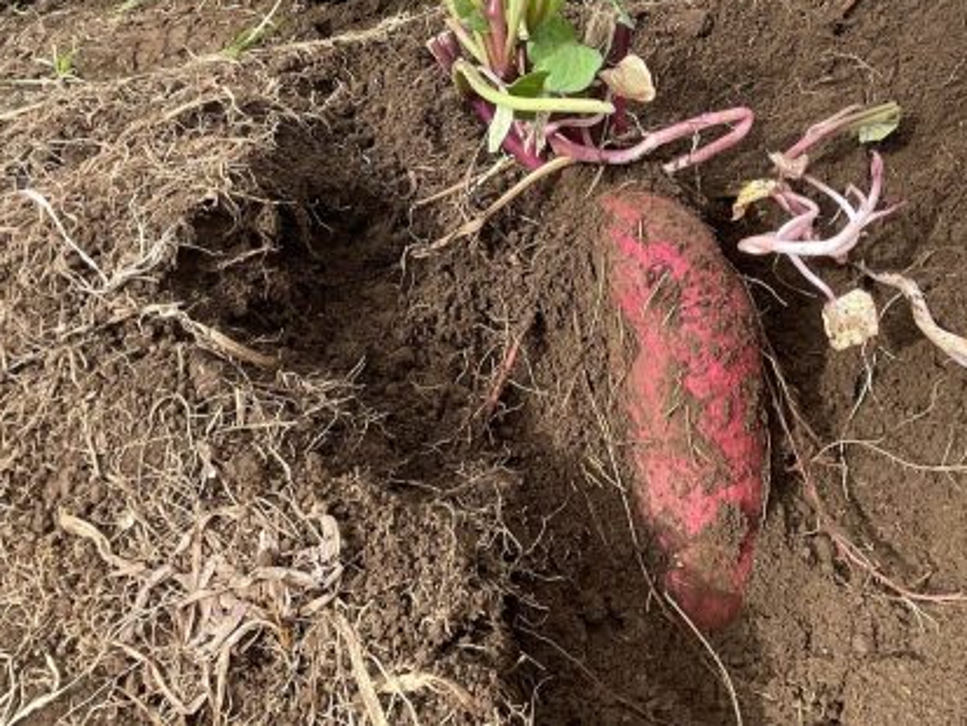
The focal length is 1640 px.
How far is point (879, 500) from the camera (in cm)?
84.8
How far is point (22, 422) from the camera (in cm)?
75.4
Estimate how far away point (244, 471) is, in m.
0.74
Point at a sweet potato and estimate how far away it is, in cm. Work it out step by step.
Location: (689, 401)
Edges: (656, 195), (722, 626)
Size in the image = sqrt((722 - 656)**2 + (626 - 195)**2) = 436 px
Physical size ~ 22.1 cm
Distance from the camera = focal length * physical size / size in the image = 1640 * 22.1 / 436 = 83.1 cm
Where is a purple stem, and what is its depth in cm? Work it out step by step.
Location: (663, 139)
Edges: (556, 153), (752, 122)
Size in the image = sqrt((752 - 556)**2 + (153 - 122)**2) = 198 px
Physical size ~ 10.7 cm
Distance from the camera = focal length * physical size / size in the image = 1640 * 10.7 / 198 = 88.6 cm
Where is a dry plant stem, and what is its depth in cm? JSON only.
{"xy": [951, 338], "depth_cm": 85.0}
